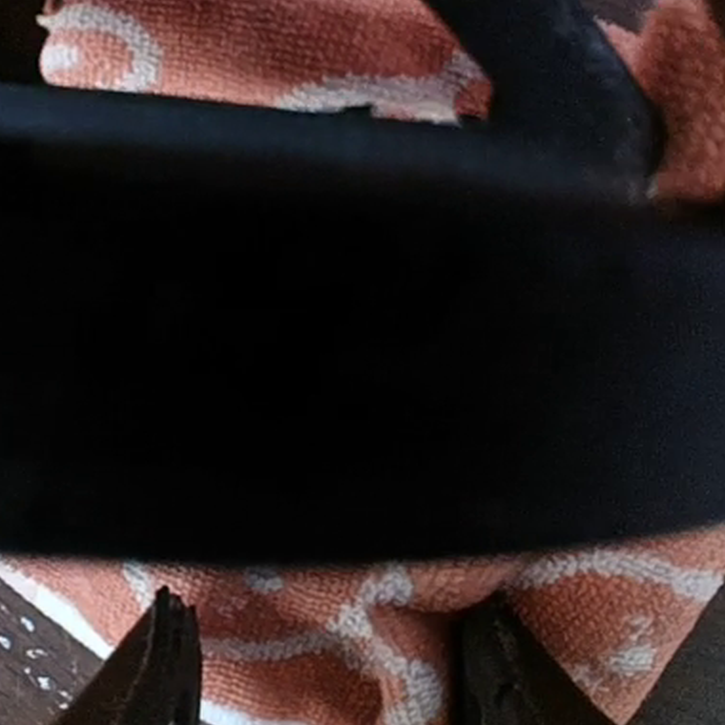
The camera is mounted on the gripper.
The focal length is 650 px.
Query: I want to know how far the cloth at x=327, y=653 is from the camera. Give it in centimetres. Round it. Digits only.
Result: 9
